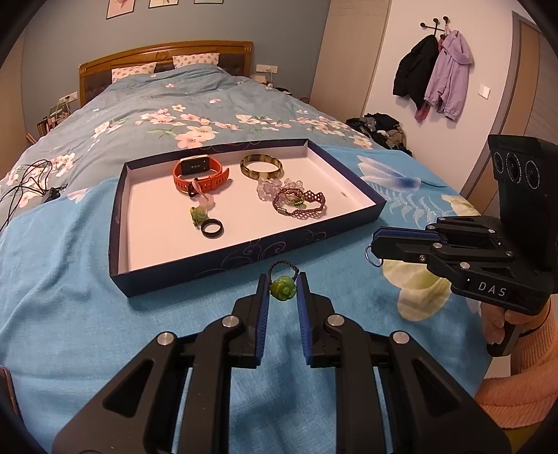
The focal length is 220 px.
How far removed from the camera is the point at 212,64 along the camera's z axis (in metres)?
1.460

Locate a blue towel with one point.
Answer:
(70, 297)

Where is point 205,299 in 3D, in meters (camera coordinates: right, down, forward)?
(-0.059, 0.059, 0.154)

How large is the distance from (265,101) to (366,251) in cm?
108.2

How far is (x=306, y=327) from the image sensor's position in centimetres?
7.8

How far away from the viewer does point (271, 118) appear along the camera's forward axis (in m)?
0.832

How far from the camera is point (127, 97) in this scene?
839 millimetres

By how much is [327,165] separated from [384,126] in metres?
1.522

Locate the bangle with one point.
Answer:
[262, 167]

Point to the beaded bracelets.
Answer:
(299,204)

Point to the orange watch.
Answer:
(200, 174)

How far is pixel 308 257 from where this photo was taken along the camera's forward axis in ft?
0.669

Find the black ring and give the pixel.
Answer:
[211,229]

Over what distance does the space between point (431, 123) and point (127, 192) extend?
1.821m

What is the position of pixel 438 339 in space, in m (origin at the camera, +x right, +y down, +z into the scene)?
(0.154, 0.113, 0.146)

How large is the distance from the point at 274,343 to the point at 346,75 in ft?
7.930

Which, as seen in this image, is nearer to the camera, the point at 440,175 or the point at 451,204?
the point at 451,204

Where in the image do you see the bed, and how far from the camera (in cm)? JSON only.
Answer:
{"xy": [146, 104], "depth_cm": 66.9}

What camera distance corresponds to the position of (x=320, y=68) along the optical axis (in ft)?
6.745

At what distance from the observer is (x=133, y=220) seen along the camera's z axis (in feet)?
0.642

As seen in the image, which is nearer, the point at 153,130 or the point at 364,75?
the point at 153,130

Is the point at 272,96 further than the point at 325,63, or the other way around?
the point at 325,63

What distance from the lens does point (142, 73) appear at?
1198 millimetres
